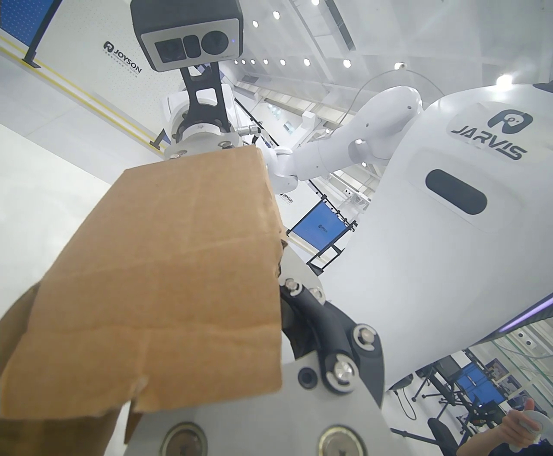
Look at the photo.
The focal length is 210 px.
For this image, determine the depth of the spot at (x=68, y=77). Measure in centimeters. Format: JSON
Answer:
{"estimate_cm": 196.1}
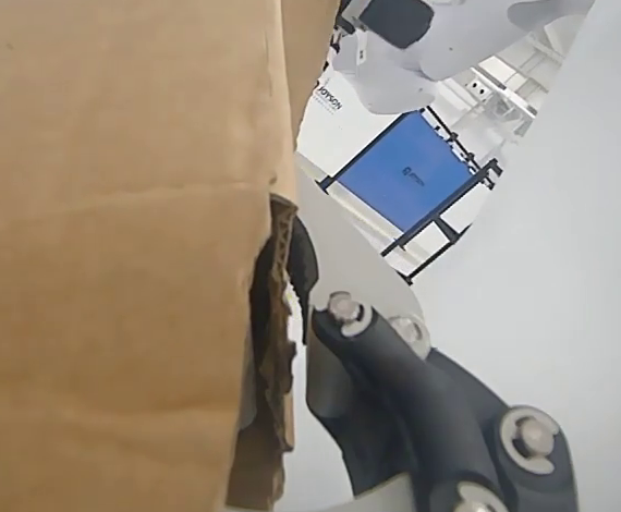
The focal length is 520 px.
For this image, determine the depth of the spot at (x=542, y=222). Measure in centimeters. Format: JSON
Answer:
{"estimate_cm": 32.5}
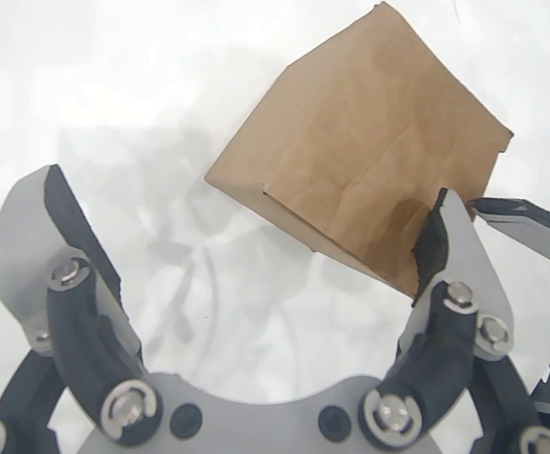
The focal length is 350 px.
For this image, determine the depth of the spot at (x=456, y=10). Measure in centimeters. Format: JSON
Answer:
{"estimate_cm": 22.2}
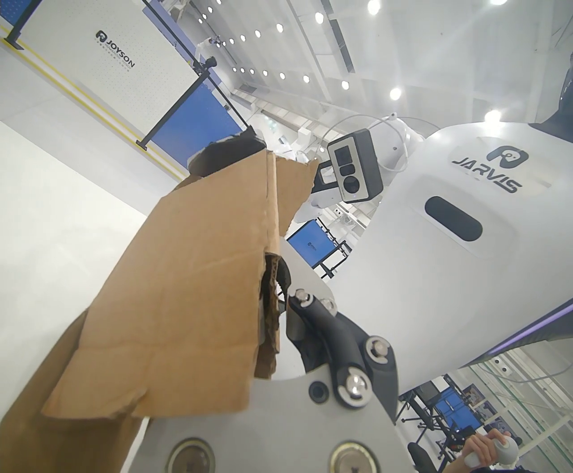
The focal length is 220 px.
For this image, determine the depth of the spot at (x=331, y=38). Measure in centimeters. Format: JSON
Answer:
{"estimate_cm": 439.2}
